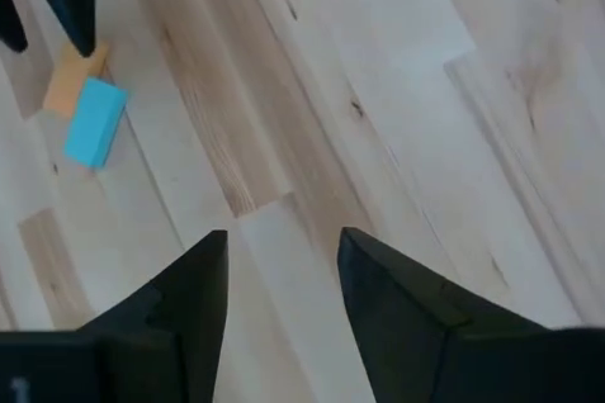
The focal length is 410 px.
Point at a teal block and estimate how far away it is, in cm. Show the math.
Position in the image: (103, 99)
Endpoints: (81, 164), (108, 83)
Size in pixels = sqrt((108 - 81)**2 + (164 - 83)**2) = 85 px
Actual size ~ 6.2 cm
Depth = focal length * actual size / size in pixels = 410 * 6.2 / 85 = 29.9 cm
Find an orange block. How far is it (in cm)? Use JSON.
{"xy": [78, 67], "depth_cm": 30.1}
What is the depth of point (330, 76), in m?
0.258
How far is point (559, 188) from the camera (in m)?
0.219
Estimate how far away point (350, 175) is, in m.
0.253
